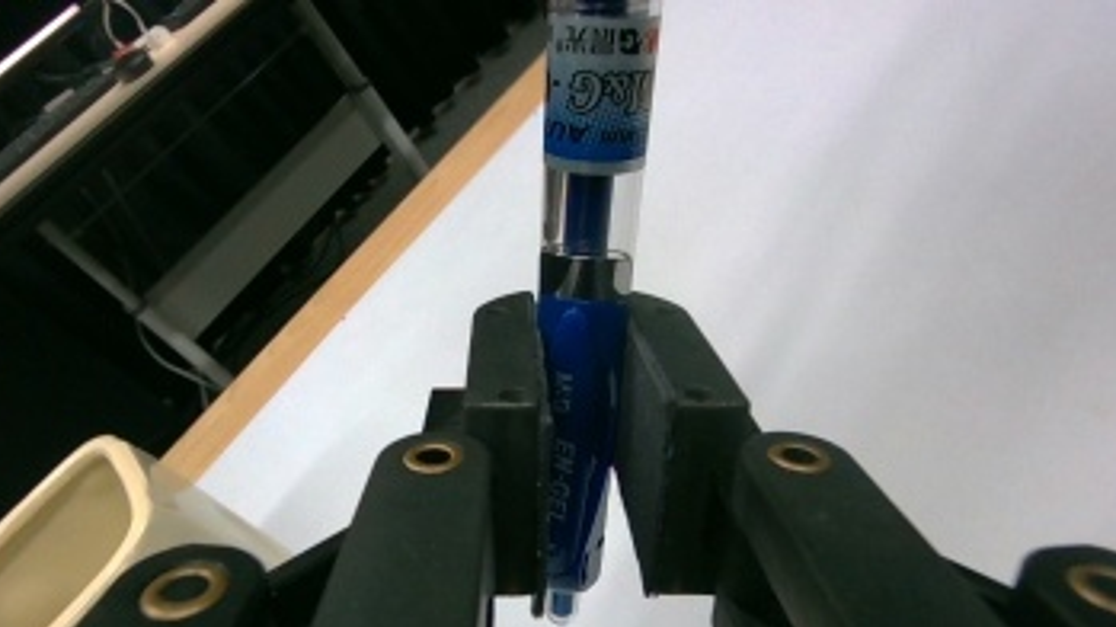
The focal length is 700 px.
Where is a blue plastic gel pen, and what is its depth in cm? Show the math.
Pixel: (593, 260)
Edge pixels: (538, 308), (625, 312)
Size in the image = √((625 − 538)² + (312 − 308)²) = 87 px
True size ≈ 1.3 cm
Depth = focal length × true size ÷ size in the image = 700 × 1.3 ÷ 87 = 10.5 cm
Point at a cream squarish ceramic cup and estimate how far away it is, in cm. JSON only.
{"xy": [113, 510], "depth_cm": 23.5}
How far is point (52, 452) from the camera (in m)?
1.608
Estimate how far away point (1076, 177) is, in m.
0.233
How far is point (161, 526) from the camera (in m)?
0.181
